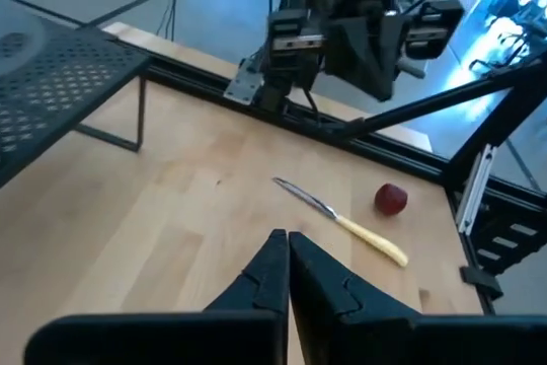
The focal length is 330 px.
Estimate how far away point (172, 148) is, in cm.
48.4
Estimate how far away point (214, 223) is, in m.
0.41
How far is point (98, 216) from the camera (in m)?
0.37
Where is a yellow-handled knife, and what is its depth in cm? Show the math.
Position in the image: (370, 237)
Edges: (281, 178), (407, 261)
Size in pixels = sqrt((407 - 281)^2 + (261 - 178)^2) = 151 px
Actual size: about 20.8 cm
Depth = focal length * actual size / size in pixels = 330 * 20.8 / 151 = 45.5 cm
